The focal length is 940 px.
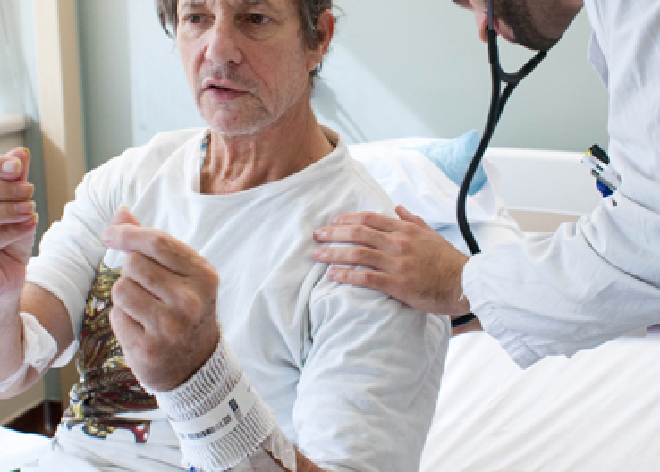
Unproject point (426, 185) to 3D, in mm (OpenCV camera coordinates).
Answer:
(223, -118, 2160)

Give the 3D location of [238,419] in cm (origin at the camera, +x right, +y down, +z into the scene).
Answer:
(-8, 17, 88)

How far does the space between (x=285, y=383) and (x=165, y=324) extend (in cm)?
36

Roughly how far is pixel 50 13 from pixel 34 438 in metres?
1.67

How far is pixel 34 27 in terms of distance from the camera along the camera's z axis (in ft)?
9.33

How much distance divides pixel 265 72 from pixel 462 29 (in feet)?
4.94

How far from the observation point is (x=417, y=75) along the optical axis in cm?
268

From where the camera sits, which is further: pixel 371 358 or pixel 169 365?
pixel 371 358

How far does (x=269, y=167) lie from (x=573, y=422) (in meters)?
0.89

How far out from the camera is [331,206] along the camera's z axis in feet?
4.04

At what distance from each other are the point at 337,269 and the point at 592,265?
30 centimetres

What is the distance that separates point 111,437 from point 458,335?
3.81ft

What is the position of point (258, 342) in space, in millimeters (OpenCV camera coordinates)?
(-87, 130, 1170)

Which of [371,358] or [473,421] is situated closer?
[371,358]

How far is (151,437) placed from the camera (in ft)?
4.02

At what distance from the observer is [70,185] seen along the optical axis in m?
2.94

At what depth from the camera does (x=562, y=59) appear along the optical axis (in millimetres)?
2530

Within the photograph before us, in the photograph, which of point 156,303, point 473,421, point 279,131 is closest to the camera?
point 156,303

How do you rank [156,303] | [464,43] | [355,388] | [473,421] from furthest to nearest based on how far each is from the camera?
1. [464,43]
2. [473,421]
3. [355,388]
4. [156,303]

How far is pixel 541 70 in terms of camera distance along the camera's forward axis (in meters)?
2.55

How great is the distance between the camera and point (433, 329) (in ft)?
3.92

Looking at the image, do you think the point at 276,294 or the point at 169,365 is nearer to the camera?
the point at 169,365

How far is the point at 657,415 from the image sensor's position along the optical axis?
184cm
